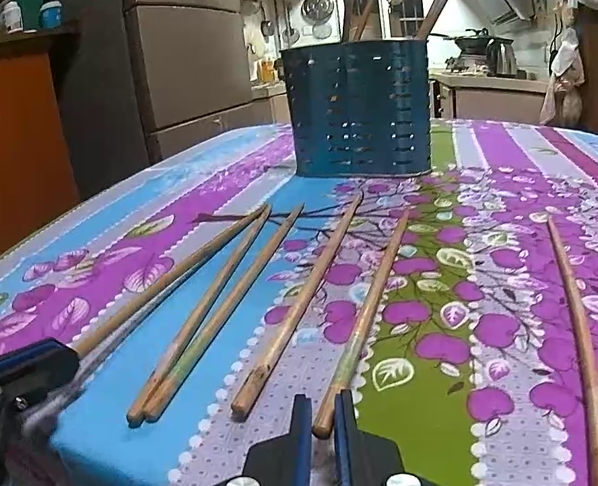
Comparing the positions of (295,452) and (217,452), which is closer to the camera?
(295,452)

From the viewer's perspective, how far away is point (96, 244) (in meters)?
0.363

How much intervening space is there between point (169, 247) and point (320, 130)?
0.198 meters

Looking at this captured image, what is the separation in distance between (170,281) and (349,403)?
0.178m

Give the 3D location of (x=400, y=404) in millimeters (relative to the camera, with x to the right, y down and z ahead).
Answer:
(38, 61, 144)

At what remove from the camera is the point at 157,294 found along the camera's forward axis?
0.814ft

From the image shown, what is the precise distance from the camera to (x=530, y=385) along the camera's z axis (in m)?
0.140

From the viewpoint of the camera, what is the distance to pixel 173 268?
10.65 inches

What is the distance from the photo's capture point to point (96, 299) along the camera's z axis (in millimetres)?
259

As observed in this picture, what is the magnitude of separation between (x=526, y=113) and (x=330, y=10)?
235.7 cm

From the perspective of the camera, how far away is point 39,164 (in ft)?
2.955

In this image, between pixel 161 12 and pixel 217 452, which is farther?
pixel 161 12

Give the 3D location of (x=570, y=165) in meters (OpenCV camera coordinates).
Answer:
(0.324, -0.107, 0.419)

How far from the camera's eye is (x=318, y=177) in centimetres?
43.6

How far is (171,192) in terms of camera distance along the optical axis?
1.576 feet

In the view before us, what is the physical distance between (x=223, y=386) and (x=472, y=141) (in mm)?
516

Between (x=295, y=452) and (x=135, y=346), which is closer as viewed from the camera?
(x=295, y=452)
